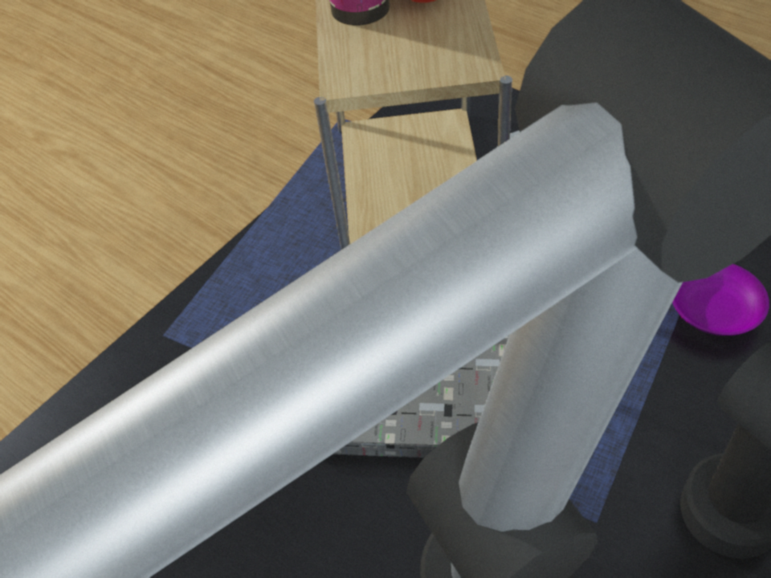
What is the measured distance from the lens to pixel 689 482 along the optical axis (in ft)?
2.509

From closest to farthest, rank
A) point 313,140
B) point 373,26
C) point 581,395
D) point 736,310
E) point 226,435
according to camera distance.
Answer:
1. point 226,435
2. point 581,395
3. point 373,26
4. point 736,310
5. point 313,140

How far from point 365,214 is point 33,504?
2.314 ft

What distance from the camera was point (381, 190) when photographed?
3.447ft

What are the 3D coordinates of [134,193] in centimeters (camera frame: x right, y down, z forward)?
(-72.6, -27.7, 249.0)

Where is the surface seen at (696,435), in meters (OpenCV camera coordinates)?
(0.299, 0.141, 0.828)

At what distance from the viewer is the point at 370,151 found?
3.598 ft

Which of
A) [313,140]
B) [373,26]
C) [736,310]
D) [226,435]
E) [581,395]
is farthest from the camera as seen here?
[313,140]

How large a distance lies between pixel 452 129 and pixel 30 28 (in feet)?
8.158

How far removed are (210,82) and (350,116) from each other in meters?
0.507

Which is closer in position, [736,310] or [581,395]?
[581,395]

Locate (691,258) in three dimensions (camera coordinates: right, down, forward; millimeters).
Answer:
(138, -14, 388)

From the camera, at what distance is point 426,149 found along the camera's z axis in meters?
1.090

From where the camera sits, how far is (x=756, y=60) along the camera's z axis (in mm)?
365

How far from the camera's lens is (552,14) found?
2870mm

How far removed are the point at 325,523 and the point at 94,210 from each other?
1880 mm

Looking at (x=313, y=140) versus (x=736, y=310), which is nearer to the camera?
(x=736, y=310)

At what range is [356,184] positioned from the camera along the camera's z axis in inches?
41.78

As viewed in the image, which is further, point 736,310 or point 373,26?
point 736,310

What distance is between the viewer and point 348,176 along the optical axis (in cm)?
107.1

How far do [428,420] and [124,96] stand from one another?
7.423 feet

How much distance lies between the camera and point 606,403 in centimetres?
49.8

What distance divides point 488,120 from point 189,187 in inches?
59.93
